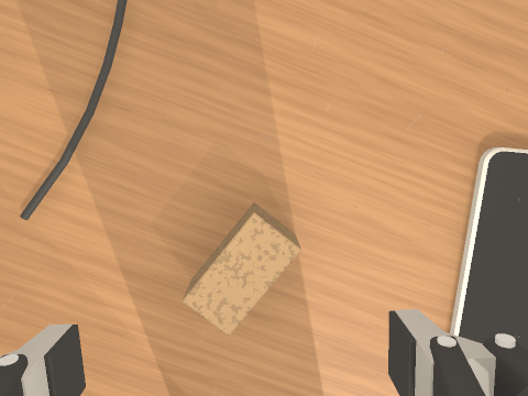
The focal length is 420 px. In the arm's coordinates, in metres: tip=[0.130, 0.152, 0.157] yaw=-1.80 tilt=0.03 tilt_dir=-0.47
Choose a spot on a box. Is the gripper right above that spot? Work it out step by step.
Box: pixel (241, 270)
Going straight down, the gripper lands at: (242, 266)
Error right in the picture ≈ -0.001 m
Error up in the picture ≈ -0.002 m
Picture right, in the arm's axes = (cos(yaw), sin(yaw)) = (cos(-1.80), sin(-1.80)) = (-0.227, -0.974)
Picture up, in the arm's axes = (-sin(yaw), cos(yaw)) = (0.974, -0.227)
Move = error right * picture right + error up * picture up = -0.001 * (-0.227, -0.974) + (-0.002) * (0.974, -0.227) = (-0.002, 0.001) m
Goal = tip + move = (0.130, 0.152) + (-0.002, 0.001) = (0.128, 0.153) m
Distance to move = sqrt((-0.002)^2 + 0.001^2) = 0.002 m
Lined up (within 0.02 m)? 0.002 < 0.02, so yes
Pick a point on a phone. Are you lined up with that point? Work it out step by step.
Phone: pixel (527, 249)
Going straight down, the gripper lands at: (242, 266)
Error right in the picture ≈ 0.168 m
Error up in the picture ≈ -0.007 m (measured in the arm's xy plane; from this camera angle, the point appears above the landing spot)
Picture right, in the arm's axes = (cos(yaw), sin(yaw)) = (cos(-1.80), sin(-1.80)) = (-0.227, -0.974)
Picture up, in the arm's axes = (-sin(yaw), cos(yaw)) = (0.974, -0.227)
Move = error right * picture right + error up * picture up = 0.168 * (-0.227, -0.974) + (-0.007) * (0.974, -0.227) = (-0.045, -0.162) m
Goal = tip + move = (0.130, 0.152) + (-0.045, -0.162) = (0.085, -0.010) m
Distance to move = sqrt((-0.045)^2 + (-0.162)^2) = 0.168 m
Lined up (within 0.02 m)? 0.168 >= 0.02, so no
